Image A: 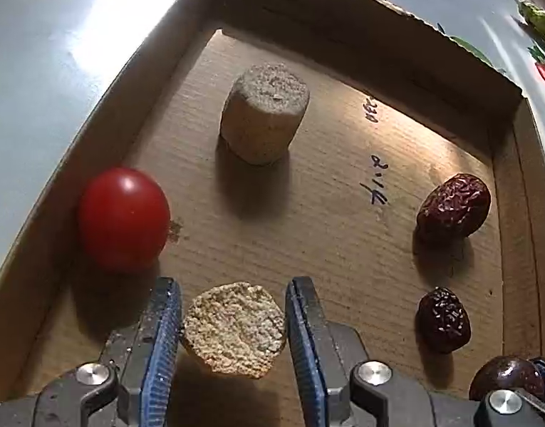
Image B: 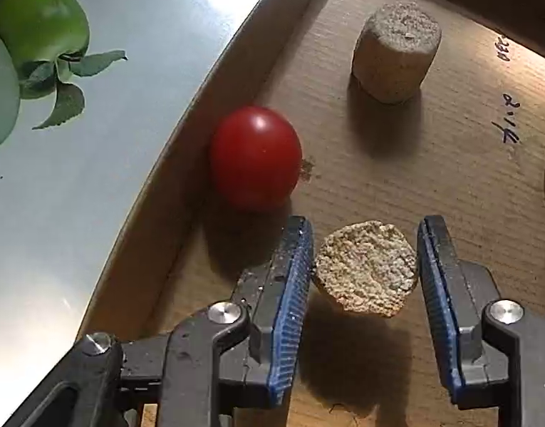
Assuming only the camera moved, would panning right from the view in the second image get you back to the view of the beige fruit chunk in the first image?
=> Yes.
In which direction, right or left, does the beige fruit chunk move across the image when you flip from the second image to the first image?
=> Left.
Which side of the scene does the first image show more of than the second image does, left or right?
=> Right.
